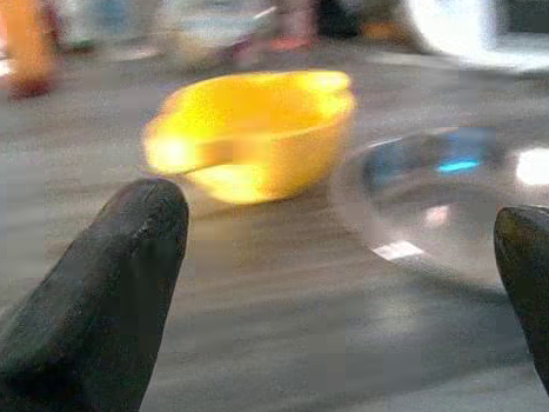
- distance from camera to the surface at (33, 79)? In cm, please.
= 44.6
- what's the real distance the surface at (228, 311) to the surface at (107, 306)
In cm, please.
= 15.5
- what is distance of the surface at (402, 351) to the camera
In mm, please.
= 196
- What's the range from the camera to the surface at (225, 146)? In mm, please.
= 247
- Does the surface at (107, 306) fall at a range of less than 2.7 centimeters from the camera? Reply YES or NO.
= NO
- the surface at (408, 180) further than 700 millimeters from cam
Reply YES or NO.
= NO
